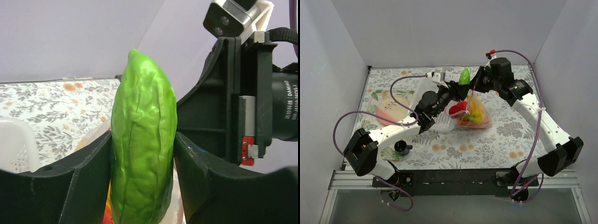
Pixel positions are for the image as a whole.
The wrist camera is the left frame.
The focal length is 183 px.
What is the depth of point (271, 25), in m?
0.49
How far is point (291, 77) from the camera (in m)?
0.14
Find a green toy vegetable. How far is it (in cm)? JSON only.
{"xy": [141, 140], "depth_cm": 10.9}
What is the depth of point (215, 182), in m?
0.06
